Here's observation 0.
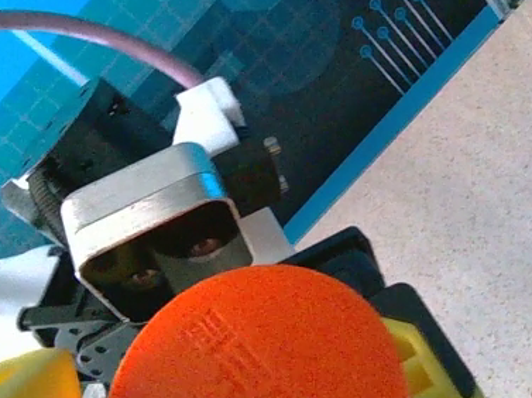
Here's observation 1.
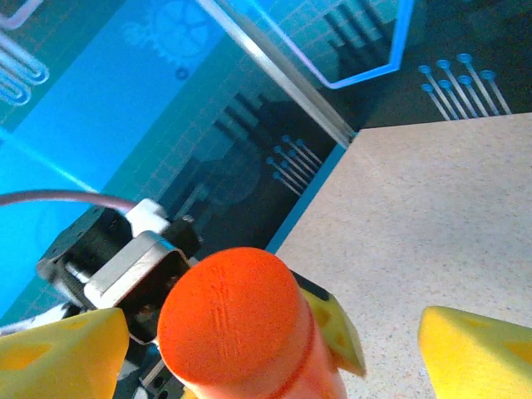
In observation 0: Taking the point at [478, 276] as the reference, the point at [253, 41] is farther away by 20.7 centimeters.
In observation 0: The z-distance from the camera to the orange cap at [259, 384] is 8.4 centimeters.
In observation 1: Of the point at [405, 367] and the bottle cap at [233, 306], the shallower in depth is the bottle cap at [233, 306].
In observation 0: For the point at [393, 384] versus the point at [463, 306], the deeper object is the point at [463, 306].
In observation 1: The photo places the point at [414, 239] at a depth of 51.9 centimeters.
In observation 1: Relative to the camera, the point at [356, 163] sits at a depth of 77.6 centimeters.
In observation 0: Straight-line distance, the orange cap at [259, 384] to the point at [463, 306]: 48.1 centimeters.
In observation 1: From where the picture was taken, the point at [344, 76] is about 71.7 centimeters away.
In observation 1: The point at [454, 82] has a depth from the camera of 54.3 centimeters.
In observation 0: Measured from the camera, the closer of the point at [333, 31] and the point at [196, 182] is the point at [196, 182].
